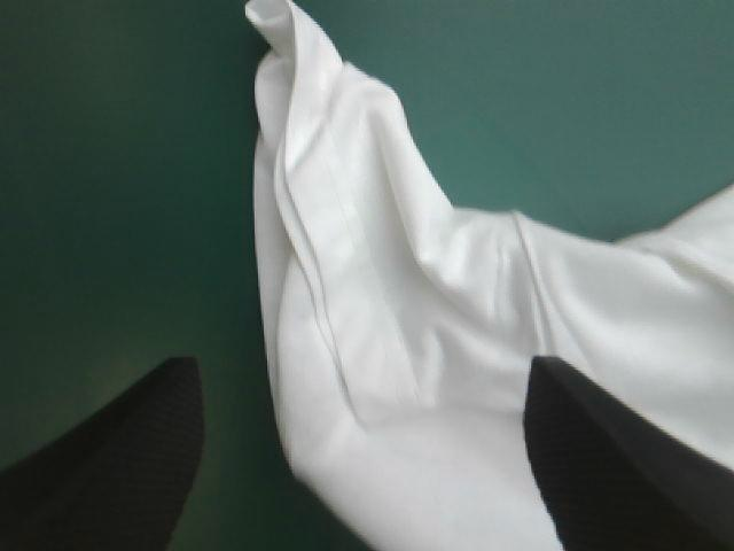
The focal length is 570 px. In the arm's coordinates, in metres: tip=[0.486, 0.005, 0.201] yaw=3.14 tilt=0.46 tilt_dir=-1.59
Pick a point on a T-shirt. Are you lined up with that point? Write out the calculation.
T-shirt: at (436, 311)
Spot straight below the gripper: (364, 350)
Offset right in the picture ≈ 0.031 m
Offset up in the picture ≈ 0.015 m
Picture right, in the arm's axes = (cos(yaw), sin(yaw)) = (cos(3.14), sin(3.14)) = (-1.000, 0.002)
Picture up, in the arm's axes = (-sin(yaw), cos(yaw)) = (-0.002, -1.000)
Move = offset right × picture right + offset up × picture up = 0.031 × (-1.000, 0.002) + 0.015 × (-0.002, -1.000) = (-0.031, -0.015) m
Goal = tip + move = (0.486, 0.005) + (-0.031, -0.015) = (0.455, -0.010) m
Distance to move = √((-0.031)² + (-0.015)²) = 0.034 m
Lined up (within 0.02 m)? 0.034 ≥ 0.02, so no
